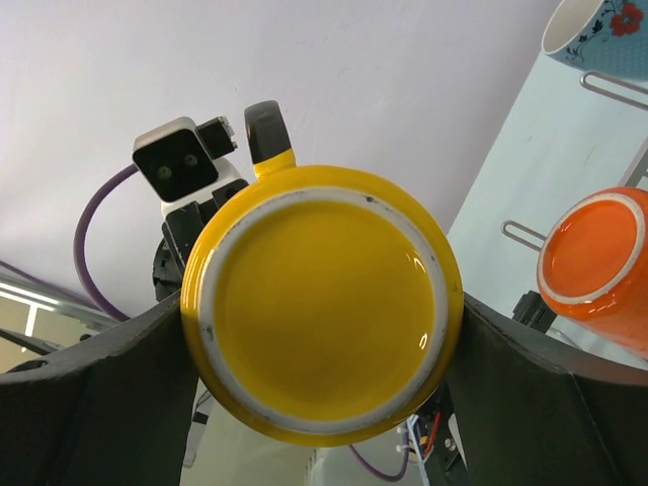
The distance from the camera to the spot at pixel (427, 295) comes out to 109 mm.
In this photo, of the spot at pixel (8, 251) and the spot at pixel (30, 444), the more distant one is the spot at pixel (8, 251).
The distance of the spot at pixel (54, 439) from the spot at pixel (8, 251) is about 931 mm.
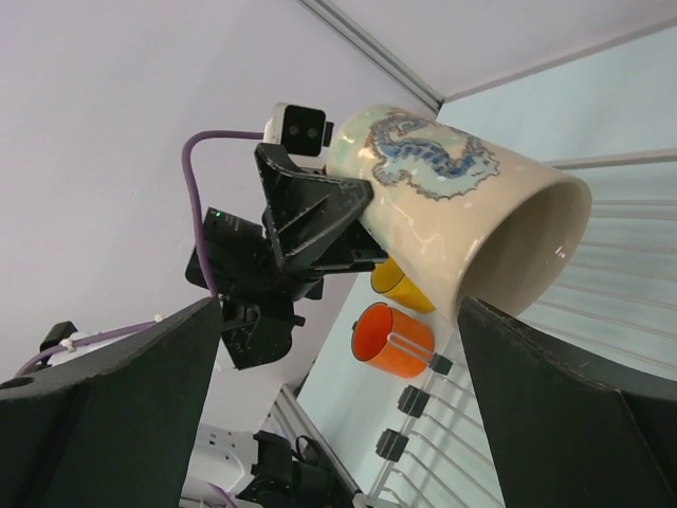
The distance from the camera to the spot at pixel (121, 253) comes out to 742 mm.
In this photo, of the spot at pixel (605, 302) and the spot at pixel (331, 383), the more distant one is the spot at pixel (331, 383).
The distance of the spot at pixel (130, 294) from the spot at pixel (121, 253) is about 78 mm.
